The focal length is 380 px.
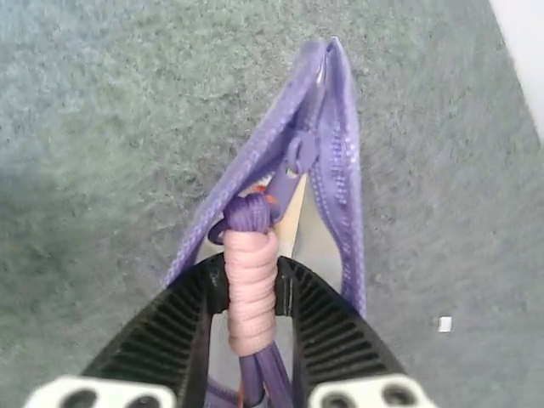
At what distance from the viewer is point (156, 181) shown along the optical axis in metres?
0.27

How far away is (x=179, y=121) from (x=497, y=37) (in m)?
0.35

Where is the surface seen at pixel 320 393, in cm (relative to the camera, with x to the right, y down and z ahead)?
(1.0, 3.8, 7.6)

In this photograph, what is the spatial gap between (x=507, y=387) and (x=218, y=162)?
346 millimetres

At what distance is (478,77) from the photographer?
1.323 ft

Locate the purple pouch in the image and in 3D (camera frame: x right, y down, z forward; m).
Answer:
(340, 162), at (0.021, -0.011, 0.111)

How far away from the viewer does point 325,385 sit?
3.12 inches

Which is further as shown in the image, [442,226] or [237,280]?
[442,226]

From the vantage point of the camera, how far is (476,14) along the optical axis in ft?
1.32

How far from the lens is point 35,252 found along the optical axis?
0.837ft

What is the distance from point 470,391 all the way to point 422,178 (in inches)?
7.88

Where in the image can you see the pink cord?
(252, 303)

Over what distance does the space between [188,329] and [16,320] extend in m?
0.21

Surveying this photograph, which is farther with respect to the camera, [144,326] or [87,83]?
[87,83]

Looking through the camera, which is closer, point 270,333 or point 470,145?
point 270,333

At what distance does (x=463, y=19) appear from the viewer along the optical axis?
397mm

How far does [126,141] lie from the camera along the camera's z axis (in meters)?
0.26

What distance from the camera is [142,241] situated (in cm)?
27.3

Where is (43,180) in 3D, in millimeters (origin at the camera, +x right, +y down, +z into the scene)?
(-144, -13, 249)
